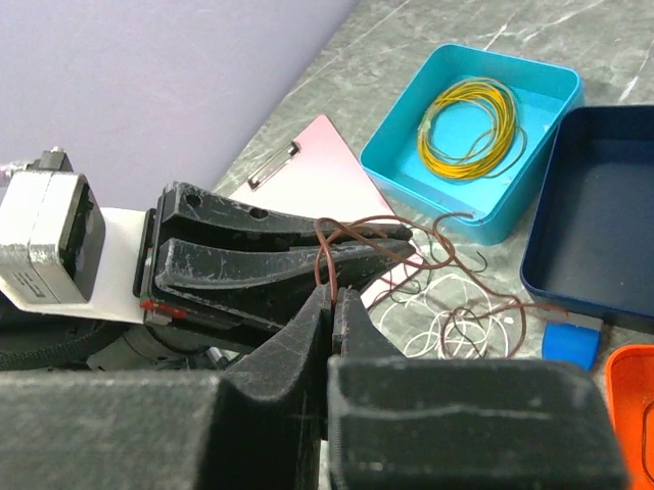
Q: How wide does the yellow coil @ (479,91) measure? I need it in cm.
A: Somewhere near 11.5 centimeters.
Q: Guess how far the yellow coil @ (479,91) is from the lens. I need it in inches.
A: The camera is 20.7 inches from the yellow coil @ (479,91).
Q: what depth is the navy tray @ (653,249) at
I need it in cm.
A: Roughly 38.3 centimeters from the viewpoint.
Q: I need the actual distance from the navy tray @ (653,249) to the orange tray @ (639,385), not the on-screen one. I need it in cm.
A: Estimated: 11.8 centimeters.
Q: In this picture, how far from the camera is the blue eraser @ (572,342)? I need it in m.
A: Somewhere near 0.370 meters.
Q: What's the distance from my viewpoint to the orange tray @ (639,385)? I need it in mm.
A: Its depth is about 351 millimeters.
